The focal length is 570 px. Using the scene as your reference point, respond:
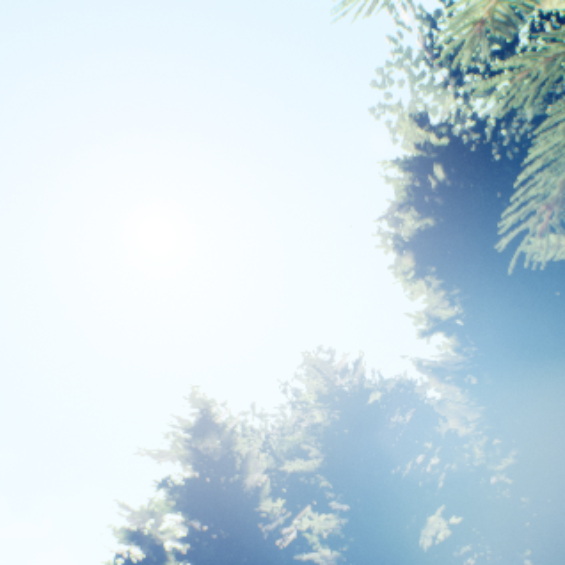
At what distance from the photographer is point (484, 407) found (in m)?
10.5

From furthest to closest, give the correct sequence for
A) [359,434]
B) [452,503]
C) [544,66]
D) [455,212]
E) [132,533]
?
[132,533], [359,434], [455,212], [452,503], [544,66]

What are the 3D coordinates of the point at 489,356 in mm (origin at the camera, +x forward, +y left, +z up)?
(10394, -3976, -1421)

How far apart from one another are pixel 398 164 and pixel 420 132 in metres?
0.88

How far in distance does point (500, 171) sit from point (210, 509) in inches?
462

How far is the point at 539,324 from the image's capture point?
9.16 metres

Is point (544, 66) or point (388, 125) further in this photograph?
point (388, 125)

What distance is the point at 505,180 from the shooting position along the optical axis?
12.5 meters

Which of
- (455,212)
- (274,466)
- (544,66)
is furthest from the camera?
(274,466)

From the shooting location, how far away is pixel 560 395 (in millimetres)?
9424

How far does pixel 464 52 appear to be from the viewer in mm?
1583

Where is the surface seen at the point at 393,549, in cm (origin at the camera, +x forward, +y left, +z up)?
(1154, -242, -591)

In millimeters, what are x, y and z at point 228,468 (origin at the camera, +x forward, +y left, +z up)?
(17000, 1628, -5703)

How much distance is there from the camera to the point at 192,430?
707 inches

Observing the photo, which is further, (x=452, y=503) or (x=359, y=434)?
(x=359, y=434)

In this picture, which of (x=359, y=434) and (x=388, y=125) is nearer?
(x=359, y=434)

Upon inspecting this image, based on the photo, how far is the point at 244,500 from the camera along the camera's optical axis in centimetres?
1738

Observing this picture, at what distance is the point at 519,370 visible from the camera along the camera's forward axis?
384 inches

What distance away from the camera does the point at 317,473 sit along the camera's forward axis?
1312 cm

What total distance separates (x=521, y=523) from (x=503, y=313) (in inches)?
152

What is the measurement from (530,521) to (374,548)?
382 centimetres

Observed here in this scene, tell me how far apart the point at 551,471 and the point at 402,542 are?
4595 mm

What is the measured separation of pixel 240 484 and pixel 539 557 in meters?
9.47
